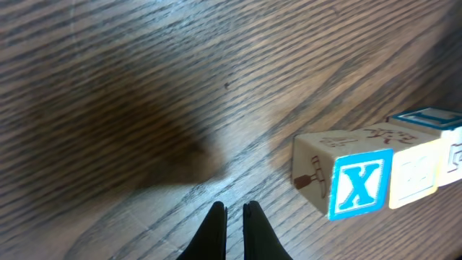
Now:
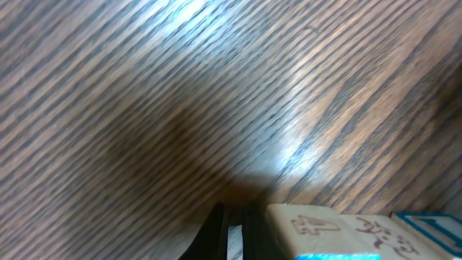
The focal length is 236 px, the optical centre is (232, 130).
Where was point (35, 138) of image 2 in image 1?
[69, 23]
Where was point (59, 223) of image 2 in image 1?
[66, 119]
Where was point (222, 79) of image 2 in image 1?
[258, 26]
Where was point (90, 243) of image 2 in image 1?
[92, 147]
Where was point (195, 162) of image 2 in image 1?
[215, 94]
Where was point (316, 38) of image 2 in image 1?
[335, 19]
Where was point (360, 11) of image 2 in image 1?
[369, 10]
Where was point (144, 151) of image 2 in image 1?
[173, 70]
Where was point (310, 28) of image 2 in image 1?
[334, 10]
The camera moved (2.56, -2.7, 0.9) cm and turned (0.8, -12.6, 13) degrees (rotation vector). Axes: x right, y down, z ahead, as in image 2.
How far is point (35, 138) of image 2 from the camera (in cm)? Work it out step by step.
Match in image 1: (69, 23)
Lens distortion: small
Corrected for the turn = (69, 23) rotated by (-0.8, 12.6, -13) degrees = (121, 68)
Disparity in x = 121 - 35 = 86 px
Pixels from centre = 121 - 232 = -111 px
Depth = (focal length * move right - pixels from centre * move ahead) / disparity = (236 * 2.56 - (-111) * 0.9) / 86 = (604.16 - (-99.9)) / 86 = 704.06 / 86 = 8.2 cm
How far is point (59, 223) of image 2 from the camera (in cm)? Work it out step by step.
Match in image 1: (66, 119)
Lens distortion: small
Corrected for the turn = (66, 119) rotated by (-0.8, 12.6, -13) degrees = (136, 151)
Disparity in x = 136 - 59 = 77 px
Pixels from centre = 136 - 232 = -96 px
Depth = (focal length * move right - pixels from centre * move ahead) / disparity = (236 * 2.56 - (-96) * 0.9) / 77 = (604.16 - (-86.4)) / 77 = 690.56 / 77 = 9.0 cm
